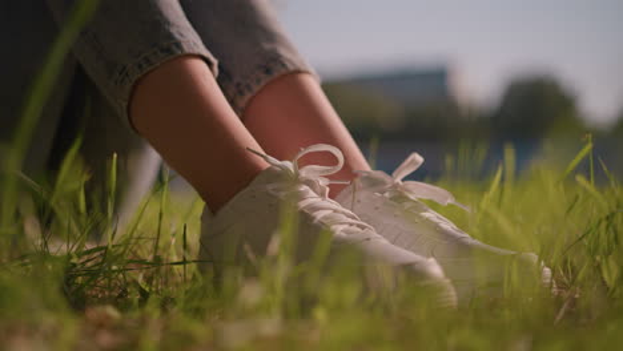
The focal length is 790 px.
In camera coordinates, the white canvas sneaker seen at <312, 220> has a depth of 74.6 cm.
Of point <414, 281> and point <234, 156>, the camera is farther from point <234, 156>.
Taking depth into account, the white canvas sneaker seen at <312, 220> and the pair of white shoes seen at <362, 229> are 5.3 cm apart.
The camera sees the rolled jeans cuff seen at <148, 65> at a depth of 77.1 cm.
The camera is separated from point <176, 64> by 77.7 cm.
The real-world distance between point <370, 208> and the rolled jeans cuff seen at <148, 65> is approximately 27.4 cm.
